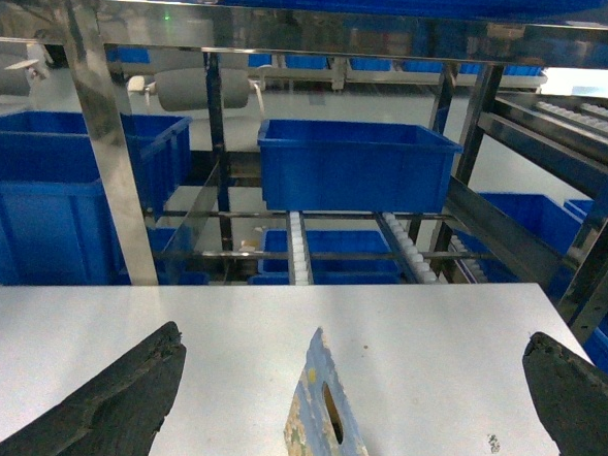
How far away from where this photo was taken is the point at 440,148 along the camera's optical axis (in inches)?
36.78

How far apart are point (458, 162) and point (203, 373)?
0.990m

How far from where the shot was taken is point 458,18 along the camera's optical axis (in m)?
0.436

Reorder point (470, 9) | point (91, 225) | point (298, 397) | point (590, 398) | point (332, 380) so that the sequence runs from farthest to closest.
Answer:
point (91, 225), point (470, 9), point (298, 397), point (332, 380), point (590, 398)

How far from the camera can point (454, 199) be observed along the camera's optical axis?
1.071m

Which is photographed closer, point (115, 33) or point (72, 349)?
point (115, 33)

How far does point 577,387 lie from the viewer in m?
0.080

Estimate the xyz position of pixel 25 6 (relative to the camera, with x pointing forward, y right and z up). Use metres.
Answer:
(0.379, -0.243, 0.194)

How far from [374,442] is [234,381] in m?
0.159

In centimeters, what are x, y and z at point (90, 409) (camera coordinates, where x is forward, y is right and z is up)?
(7.0, -3.6, -3.1)

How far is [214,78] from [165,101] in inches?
28.59

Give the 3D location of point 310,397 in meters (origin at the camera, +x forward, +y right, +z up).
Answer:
(0.327, 0.005, -0.136)

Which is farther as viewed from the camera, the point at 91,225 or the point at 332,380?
the point at 91,225

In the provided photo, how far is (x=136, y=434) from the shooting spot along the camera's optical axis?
3.19 inches

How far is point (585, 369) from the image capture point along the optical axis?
81 millimetres

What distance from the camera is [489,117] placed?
3.516 ft

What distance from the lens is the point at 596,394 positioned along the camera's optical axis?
0.247 feet

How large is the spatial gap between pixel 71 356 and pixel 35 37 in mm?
330

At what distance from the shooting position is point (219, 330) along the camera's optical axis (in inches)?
19.90

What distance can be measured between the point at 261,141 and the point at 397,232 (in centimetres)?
35.5

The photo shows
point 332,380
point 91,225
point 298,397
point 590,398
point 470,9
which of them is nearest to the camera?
point 590,398

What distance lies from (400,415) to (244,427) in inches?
6.28
